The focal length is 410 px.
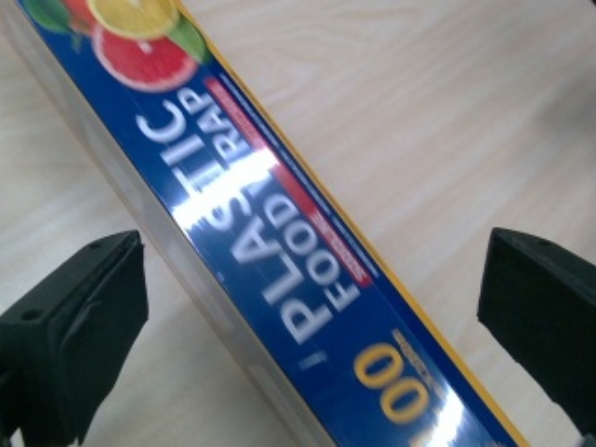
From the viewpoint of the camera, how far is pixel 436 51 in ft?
0.891

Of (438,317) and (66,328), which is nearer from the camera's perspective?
(66,328)

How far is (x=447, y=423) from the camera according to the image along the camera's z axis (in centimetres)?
12.1

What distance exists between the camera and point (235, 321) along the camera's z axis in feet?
0.408

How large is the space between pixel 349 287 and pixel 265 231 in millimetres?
31

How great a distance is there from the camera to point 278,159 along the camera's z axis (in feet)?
0.434

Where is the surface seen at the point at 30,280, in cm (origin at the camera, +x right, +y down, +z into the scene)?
(-9.9, 2.1, 14.4)

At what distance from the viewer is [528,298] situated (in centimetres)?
8.3

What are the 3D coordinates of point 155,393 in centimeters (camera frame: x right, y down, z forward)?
(-5.3, 6.3, 14.7)

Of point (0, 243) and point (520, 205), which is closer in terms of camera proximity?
point (0, 243)

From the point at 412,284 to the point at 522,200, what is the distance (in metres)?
0.103

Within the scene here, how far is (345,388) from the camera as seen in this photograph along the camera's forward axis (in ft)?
0.382

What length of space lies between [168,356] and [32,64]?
13.5 cm

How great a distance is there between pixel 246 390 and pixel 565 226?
22.0 centimetres

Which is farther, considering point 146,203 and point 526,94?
point 526,94

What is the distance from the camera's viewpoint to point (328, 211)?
132mm

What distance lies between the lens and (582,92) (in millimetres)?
315

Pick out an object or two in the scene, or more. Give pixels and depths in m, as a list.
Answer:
- box [270,231]: 0.124 m
